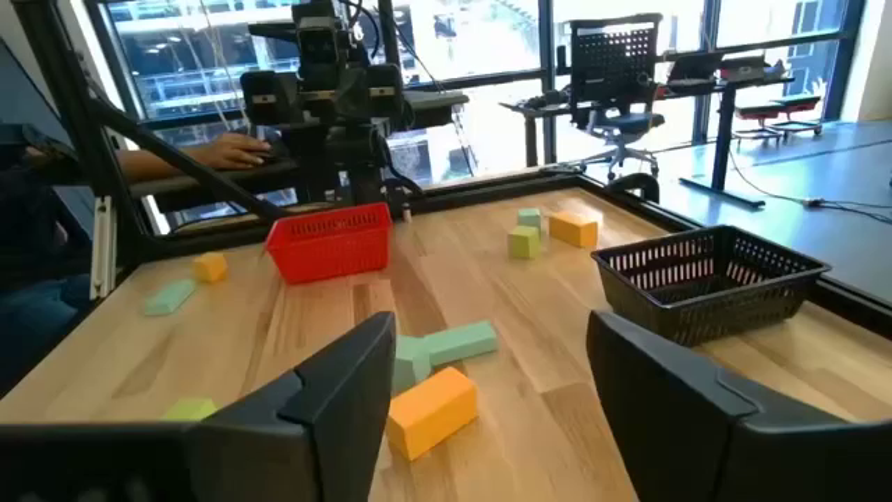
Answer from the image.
Q: lateral/vertical alignment correction for the orange block at <435, 406>
A: 2.4 centimetres left, 14.5 centimetres down
Q: Still short of the black bin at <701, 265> after the jaws advance 63 centimetres straight ahead? (yes/no)
A: no
Q: If the gripper were to line up with the black bin, would it shift left or right?
A: right
Q: how far do the fingers have to go forward to get to the orange block at <435, 406>
A: 14.8 centimetres
